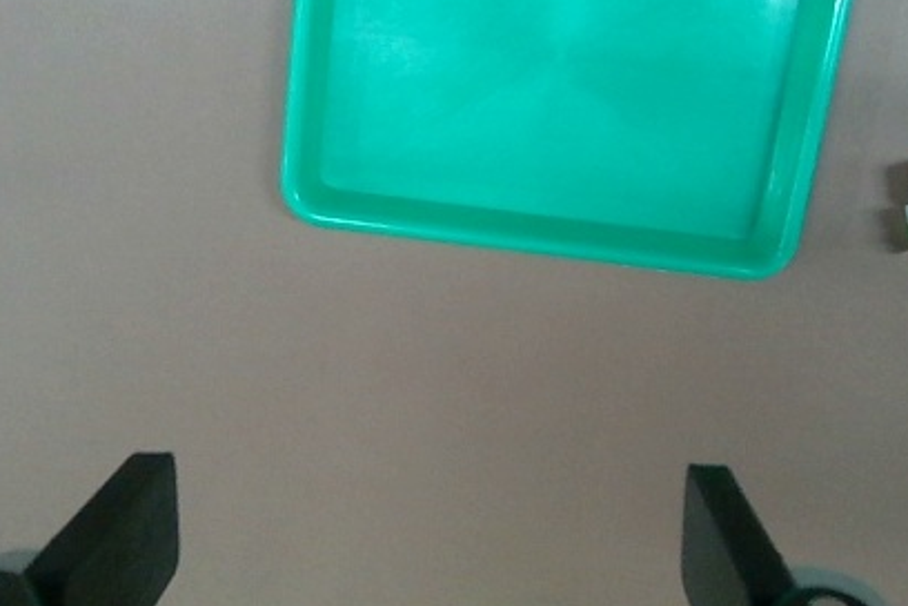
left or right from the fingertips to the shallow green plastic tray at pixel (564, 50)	Right
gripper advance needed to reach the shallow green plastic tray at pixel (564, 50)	16 inches
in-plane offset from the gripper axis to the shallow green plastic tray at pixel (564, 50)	2 inches right, 5 inches up
